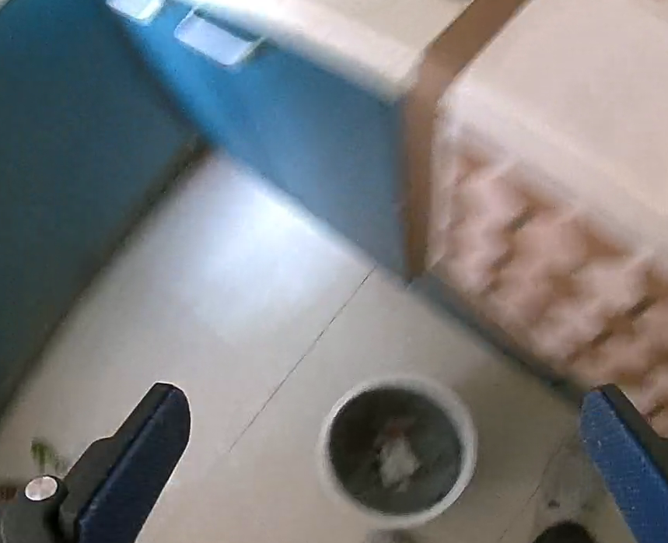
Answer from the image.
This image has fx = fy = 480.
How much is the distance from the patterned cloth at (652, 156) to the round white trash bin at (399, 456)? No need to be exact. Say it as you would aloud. seventy-two centimetres
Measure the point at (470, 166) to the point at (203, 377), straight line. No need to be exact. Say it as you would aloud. eighty-five centimetres
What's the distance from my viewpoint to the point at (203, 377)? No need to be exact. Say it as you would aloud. one hundred three centimetres
